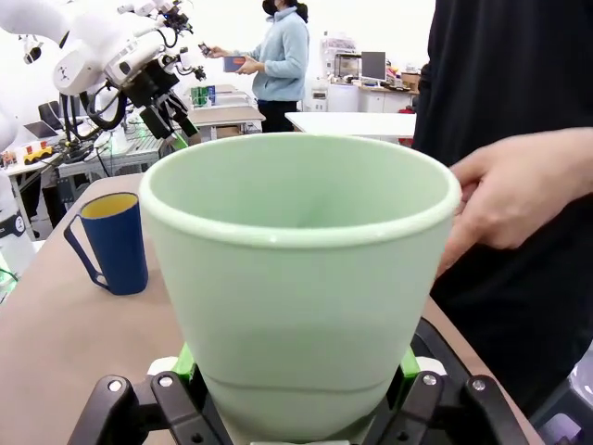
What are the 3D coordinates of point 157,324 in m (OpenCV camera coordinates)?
(-0.163, 0.110, 0.356)

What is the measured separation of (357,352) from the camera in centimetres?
7.0

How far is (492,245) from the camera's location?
0.759ft

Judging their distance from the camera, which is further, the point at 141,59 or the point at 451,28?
the point at 141,59

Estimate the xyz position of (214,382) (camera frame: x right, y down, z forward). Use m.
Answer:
(-0.024, 0.043, 0.087)

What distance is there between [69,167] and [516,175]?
6.397ft

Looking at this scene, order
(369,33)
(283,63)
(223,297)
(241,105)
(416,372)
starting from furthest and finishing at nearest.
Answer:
(369,33) > (241,105) > (283,63) > (416,372) > (223,297)

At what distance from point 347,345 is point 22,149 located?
2194 millimetres

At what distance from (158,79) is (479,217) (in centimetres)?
54.1

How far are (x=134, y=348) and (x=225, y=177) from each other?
0.981 ft

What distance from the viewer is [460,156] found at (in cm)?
38.8

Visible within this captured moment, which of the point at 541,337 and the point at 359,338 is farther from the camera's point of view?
the point at 541,337

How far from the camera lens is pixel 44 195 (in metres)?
1.98

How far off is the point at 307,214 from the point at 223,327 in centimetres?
6.7

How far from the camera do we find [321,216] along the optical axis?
4.92 inches

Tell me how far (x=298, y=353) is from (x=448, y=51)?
44.7 cm

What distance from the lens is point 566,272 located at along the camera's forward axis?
31.1 cm

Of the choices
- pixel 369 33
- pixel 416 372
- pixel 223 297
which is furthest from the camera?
pixel 369 33

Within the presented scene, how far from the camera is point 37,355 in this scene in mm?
289

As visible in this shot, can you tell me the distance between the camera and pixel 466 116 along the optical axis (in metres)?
0.37

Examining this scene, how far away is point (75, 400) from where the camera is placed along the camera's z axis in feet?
0.82

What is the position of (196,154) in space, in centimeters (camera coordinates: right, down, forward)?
(-3.1, -2.4, 10.0)

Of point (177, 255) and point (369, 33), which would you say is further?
point (369, 33)
